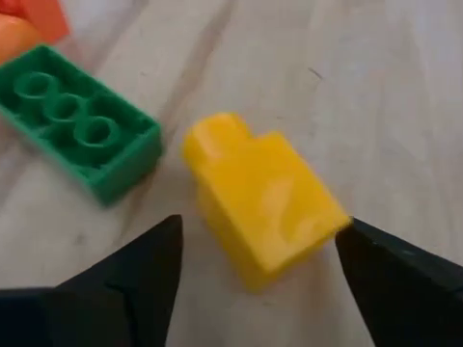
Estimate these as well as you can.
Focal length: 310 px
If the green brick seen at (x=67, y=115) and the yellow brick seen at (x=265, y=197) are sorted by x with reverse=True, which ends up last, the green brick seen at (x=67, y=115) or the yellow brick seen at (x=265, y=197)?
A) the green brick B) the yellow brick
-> A
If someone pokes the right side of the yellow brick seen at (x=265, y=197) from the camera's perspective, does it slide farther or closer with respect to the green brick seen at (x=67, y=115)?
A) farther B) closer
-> B
